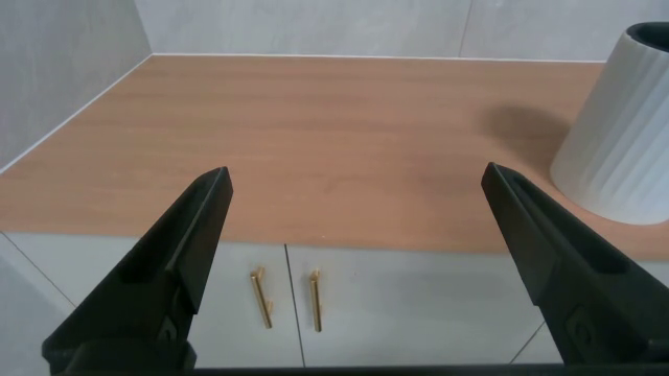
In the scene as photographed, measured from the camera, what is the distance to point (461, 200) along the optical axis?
1.535 ft

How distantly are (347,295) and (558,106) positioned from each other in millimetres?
568

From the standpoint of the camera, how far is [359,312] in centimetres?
56.7

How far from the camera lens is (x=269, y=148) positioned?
55.7 cm

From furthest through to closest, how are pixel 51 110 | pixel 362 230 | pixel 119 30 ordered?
pixel 119 30 → pixel 51 110 → pixel 362 230

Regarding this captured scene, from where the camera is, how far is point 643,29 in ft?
1.295

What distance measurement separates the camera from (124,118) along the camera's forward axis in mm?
633

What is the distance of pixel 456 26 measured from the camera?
817mm

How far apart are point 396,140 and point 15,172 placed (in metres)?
0.595

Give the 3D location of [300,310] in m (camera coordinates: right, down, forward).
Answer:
(-0.057, 0.201, 0.574)

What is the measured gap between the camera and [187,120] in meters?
0.627

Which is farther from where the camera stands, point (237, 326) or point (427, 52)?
point (427, 52)

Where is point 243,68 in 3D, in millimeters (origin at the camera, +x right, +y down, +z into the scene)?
(-218, -295, 815)

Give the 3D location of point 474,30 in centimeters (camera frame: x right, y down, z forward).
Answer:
(33.9, -39.0, 82.1)

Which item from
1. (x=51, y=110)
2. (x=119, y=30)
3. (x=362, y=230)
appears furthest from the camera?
(x=119, y=30)

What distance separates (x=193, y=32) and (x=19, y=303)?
678 mm

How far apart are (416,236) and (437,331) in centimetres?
28.3

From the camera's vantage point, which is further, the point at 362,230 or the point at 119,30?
the point at 119,30

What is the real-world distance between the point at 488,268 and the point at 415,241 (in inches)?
4.93

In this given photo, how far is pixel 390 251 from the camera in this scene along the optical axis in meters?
0.418

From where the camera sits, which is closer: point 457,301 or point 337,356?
point 457,301

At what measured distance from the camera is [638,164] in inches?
15.43

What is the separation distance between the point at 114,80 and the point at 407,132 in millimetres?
655
